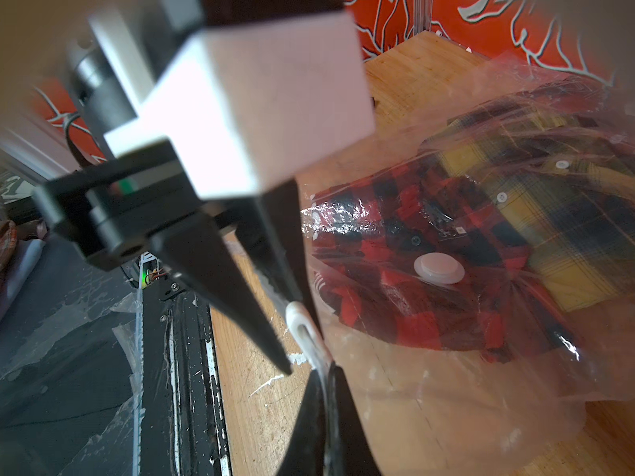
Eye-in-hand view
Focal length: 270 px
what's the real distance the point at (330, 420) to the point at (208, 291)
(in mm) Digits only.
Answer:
69
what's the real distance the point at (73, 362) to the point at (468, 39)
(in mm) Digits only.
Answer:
1031
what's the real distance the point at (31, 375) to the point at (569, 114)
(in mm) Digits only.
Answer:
959
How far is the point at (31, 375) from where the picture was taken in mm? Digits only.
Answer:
489
